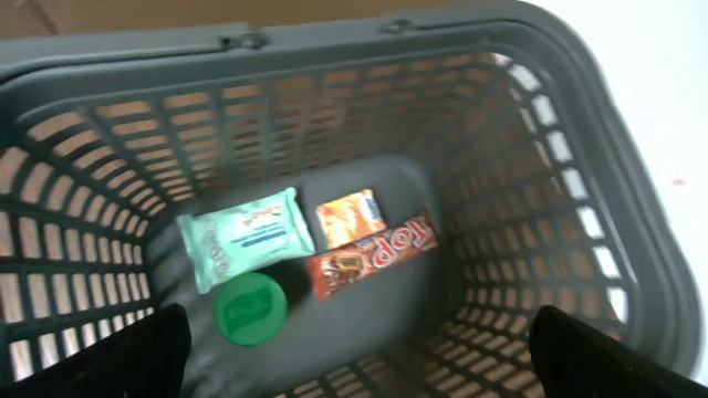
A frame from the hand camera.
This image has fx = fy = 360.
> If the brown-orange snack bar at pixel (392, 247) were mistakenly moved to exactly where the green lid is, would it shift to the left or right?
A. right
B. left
B
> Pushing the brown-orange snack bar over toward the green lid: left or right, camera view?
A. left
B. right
A
